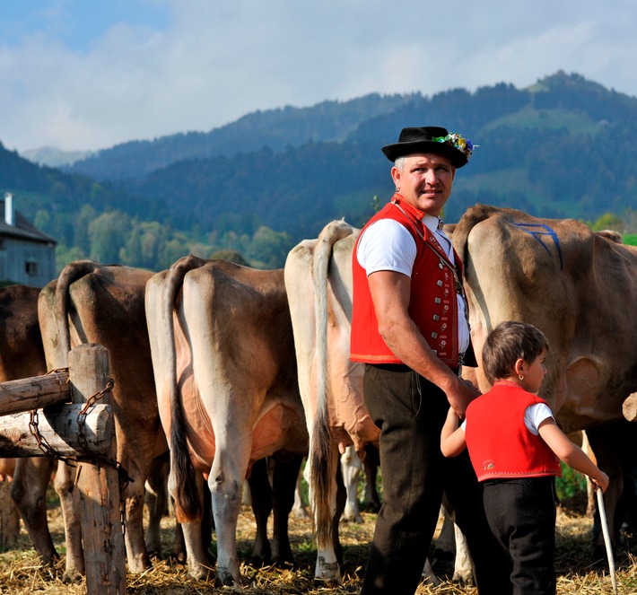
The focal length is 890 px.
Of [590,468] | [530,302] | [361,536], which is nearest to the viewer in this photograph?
[590,468]

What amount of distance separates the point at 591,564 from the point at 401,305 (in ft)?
11.1

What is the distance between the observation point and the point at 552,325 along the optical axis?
563 centimetres

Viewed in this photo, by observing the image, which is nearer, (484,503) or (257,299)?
(484,503)

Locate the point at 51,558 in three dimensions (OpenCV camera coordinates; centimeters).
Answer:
(-204, 199, 679)

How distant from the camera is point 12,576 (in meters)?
6.42

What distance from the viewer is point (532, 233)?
5.69 m

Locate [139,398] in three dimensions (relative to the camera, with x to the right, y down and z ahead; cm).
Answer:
(-138, 78, 686)

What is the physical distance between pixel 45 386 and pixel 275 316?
2457 mm

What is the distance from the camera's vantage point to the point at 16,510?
895 centimetres

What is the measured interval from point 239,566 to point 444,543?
149 cm

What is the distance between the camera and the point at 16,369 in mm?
7246

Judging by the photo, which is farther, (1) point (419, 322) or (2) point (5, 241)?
(2) point (5, 241)

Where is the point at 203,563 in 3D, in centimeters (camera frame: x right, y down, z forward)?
(-82, 189, 631)

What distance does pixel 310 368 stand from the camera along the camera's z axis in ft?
19.9

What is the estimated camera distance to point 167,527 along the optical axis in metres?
9.55

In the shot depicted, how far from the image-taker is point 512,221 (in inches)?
230

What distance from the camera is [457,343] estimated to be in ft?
13.1

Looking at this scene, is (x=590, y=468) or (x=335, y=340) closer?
(x=590, y=468)

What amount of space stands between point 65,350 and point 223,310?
49.3 inches

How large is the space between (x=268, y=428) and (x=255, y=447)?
0.56ft

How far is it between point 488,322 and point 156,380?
252 centimetres

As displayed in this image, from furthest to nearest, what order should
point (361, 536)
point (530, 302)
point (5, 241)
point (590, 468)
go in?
point (5, 241), point (361, 536), point (530, 302), point (590, 468)
